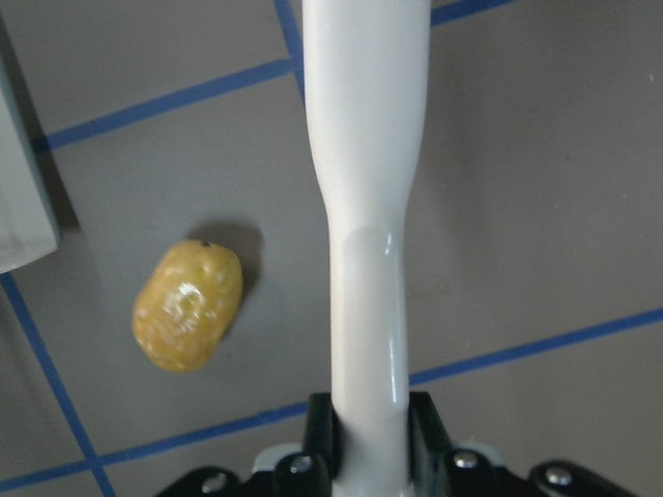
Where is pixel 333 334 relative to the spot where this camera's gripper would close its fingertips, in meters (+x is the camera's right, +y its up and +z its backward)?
(-0.012, 0.031, 0.011)

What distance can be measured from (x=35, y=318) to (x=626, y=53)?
437mm

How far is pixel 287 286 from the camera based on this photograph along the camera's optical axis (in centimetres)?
34.0

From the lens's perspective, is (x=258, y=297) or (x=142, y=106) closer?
(x=142, y=106)

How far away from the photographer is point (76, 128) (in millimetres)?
312

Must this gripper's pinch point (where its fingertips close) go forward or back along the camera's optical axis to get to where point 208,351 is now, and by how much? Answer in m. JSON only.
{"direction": "forward", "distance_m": 0.147}

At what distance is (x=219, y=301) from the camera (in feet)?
0.978

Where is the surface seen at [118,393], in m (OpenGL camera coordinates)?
(-0.162, -0.109, -0.362)

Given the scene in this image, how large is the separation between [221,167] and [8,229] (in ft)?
0.509

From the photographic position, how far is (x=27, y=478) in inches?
15.04

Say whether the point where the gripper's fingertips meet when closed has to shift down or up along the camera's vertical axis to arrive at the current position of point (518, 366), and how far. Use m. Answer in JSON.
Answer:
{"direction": "down", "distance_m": 0.028}

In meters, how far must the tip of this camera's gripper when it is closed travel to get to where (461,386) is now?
0.220

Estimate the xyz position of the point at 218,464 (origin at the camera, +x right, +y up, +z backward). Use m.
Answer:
(-0.090, -0.168, -0.377)

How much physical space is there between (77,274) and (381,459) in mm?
282

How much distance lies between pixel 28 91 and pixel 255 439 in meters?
0.290

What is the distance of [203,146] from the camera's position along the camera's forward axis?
1.033 ft

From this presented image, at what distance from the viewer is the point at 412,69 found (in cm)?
15.0

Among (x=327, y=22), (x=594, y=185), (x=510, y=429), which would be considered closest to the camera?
(x=327, y=22)

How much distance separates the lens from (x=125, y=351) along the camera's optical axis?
13.92 inches

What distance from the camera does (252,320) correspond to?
13.64 inches

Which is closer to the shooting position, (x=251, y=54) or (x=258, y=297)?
(x=251, y=54)

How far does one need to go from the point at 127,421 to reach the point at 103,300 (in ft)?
0.325

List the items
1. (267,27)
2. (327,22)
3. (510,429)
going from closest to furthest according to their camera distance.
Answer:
(327,22) → (267,27) → (510,429)

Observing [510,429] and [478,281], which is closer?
[478,281]

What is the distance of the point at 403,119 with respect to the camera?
149 mm

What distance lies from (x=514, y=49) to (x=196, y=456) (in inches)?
14.53

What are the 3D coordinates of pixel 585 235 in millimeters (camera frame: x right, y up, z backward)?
(173, 10, -329)
